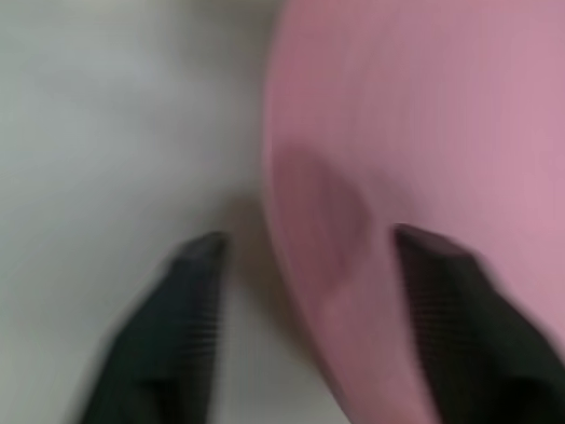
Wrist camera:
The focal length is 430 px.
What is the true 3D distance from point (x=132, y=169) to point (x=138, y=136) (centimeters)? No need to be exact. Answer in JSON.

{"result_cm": 1}

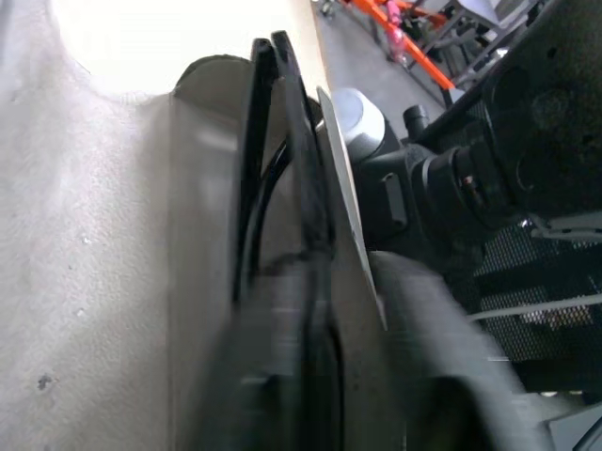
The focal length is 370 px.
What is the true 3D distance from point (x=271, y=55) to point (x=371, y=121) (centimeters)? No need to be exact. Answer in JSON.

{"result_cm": 32}

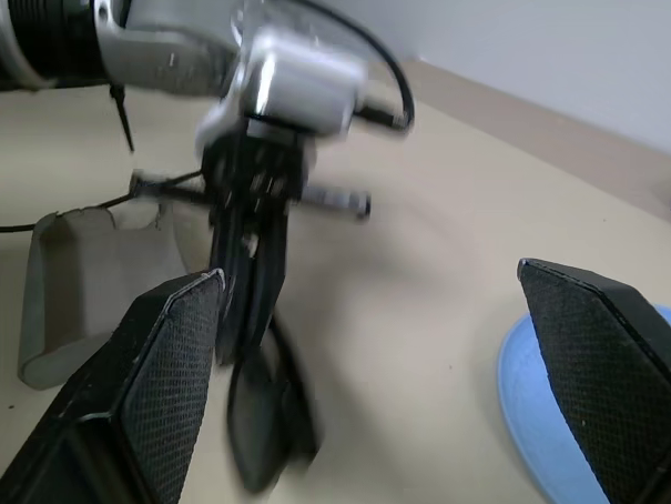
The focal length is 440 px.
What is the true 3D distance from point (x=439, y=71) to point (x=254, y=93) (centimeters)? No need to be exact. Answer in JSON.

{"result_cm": 73}

